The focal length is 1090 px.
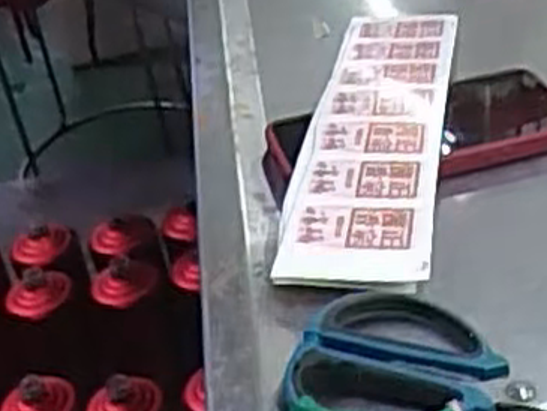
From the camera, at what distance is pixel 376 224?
54.8 cm

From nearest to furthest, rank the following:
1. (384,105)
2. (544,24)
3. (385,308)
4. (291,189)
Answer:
(385,308) < (291,189) < (384,105) < (544,24)

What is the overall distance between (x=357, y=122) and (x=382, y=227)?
0.108m

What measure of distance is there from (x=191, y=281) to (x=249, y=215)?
69.3 centimetres

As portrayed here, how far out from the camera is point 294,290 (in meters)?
0.524

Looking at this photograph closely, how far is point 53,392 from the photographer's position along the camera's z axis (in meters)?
1.107

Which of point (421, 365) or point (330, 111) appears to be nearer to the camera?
point (421, 365)

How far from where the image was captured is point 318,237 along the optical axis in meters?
0.546

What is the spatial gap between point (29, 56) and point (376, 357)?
1638mm

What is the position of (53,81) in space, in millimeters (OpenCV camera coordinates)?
(-423, -238, 2117)

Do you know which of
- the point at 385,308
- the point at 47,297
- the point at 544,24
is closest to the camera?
the point at 385,308

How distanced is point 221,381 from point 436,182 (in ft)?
0.593

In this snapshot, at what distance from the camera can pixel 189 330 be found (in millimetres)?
1227

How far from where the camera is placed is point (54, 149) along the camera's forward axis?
223.0 centimetres

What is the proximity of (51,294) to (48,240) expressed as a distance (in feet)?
0.250

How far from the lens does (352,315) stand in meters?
0.497

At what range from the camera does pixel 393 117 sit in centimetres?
63.6

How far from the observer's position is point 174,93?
2152mm

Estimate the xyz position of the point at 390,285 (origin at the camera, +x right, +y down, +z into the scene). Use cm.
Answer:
(5.5, 3.8, 51.2)

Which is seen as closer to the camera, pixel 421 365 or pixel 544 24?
pixel 421 365

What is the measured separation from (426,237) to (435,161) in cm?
8.5

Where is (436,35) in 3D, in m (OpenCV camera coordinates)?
(0.111, -0.116, 0.742)

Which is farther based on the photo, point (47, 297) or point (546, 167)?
point (47, 297)
